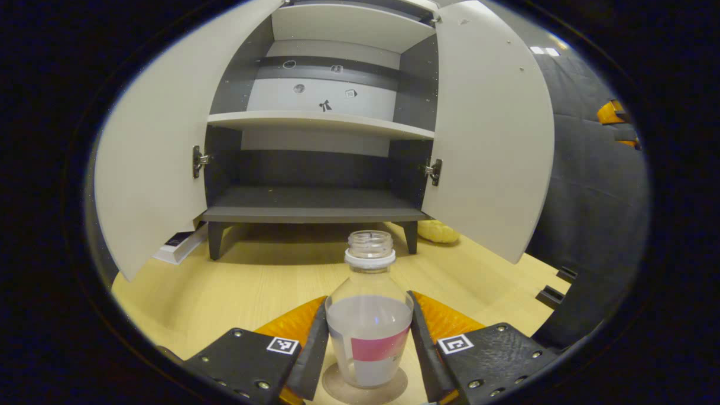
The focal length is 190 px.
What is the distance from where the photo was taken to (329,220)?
0.345m

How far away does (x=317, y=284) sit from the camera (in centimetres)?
31.4

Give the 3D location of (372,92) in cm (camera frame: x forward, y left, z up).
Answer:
(56.2, -4.1, 44.0)

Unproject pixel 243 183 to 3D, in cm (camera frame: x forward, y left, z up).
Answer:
(50.8, 36.5, 6.8)

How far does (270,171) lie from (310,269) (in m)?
0.369

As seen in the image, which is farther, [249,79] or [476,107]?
[249,79]

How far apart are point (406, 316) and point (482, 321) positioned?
0.278 metres

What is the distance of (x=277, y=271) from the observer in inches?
12.99

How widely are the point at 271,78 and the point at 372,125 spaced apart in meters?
0.458

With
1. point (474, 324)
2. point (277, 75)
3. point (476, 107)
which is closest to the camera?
point (474, 324)

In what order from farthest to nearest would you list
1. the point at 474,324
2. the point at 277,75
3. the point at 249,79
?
1. the point at 277,75
2. the point at 249,79
3. the point at 474,324

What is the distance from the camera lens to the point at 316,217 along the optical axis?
338 mm

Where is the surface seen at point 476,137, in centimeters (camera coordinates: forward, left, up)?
(26.1, -19.7, 12.7)

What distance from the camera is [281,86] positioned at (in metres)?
0.472

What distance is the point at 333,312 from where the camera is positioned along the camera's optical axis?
9.8cm

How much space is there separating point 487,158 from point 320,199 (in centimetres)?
35.9

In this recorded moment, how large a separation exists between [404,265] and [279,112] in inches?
17.45

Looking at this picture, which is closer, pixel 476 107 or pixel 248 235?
pixel 476 107

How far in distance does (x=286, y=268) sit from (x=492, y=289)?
45.9 centimetres

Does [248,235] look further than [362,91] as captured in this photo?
No

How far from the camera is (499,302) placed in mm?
262

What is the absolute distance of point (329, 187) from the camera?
0.560 metres

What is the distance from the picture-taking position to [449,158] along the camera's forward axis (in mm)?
328
